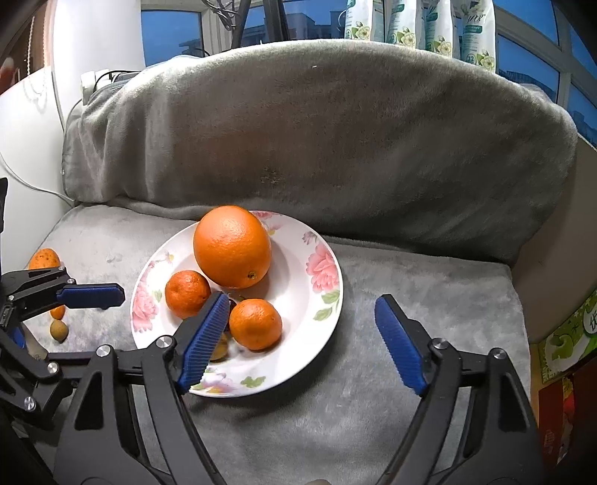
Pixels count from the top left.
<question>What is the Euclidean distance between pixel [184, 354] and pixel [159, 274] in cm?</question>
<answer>15 cm</answer>
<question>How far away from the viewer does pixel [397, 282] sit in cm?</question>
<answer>19 cm</answer>
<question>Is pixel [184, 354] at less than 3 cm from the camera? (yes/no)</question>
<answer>No</answer>
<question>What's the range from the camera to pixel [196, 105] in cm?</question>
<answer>17 cm</answer>
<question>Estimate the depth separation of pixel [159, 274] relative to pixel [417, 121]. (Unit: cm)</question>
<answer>4 cm</answer>
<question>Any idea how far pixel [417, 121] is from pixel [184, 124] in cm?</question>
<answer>21 cm</answer>
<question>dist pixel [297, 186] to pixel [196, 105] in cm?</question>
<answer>13 cm</answer>
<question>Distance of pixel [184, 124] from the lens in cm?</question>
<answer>19 cm</answer>
